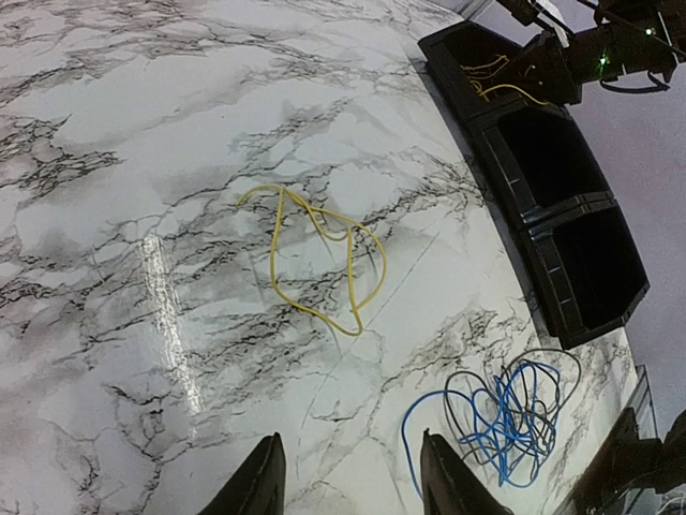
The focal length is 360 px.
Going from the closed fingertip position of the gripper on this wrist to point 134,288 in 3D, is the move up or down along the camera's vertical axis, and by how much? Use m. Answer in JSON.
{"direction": "up", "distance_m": 0.041}

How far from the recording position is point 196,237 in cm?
19.8

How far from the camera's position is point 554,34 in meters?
0.271

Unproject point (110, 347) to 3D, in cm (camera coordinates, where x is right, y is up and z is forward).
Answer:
(-12.3, -4.2, 15.5)

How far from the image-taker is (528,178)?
0.404m

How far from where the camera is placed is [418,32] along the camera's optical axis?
0.423m

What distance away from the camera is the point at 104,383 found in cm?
14.8

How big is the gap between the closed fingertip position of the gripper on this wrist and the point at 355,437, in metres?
0.119

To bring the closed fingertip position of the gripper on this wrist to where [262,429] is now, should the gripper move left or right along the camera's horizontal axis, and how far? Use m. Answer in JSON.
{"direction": "left", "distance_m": 0.048}

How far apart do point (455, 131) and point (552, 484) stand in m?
0.374

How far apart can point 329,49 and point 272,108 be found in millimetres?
117

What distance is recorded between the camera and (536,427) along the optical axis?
0.878 ft

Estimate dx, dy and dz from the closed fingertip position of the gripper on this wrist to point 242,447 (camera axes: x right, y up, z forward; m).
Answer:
(-0.058, -0.044, 0.077)

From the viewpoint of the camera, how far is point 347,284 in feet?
0.771

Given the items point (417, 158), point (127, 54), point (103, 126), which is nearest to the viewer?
point (103, 126)

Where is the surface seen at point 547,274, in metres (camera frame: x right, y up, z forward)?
(0.180, -0.008, 0.298)

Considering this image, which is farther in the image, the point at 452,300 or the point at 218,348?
the point at 452,300

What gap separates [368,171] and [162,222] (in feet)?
0.523

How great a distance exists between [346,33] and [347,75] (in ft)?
0.255

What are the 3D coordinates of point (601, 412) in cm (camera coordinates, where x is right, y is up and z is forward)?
(30.2, -17.7, 33.8)

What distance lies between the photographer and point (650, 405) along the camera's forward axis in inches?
17.10

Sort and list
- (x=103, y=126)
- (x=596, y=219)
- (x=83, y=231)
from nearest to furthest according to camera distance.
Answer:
(x=83, y=231)
(x=103, y=126)
(x=596, y=219)

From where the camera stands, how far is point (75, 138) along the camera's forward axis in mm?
176

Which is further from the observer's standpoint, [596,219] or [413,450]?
[596,219]

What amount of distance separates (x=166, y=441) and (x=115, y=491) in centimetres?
4.1

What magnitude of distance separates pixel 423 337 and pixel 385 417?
64 millimetres

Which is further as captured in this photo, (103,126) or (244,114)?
(244,114)
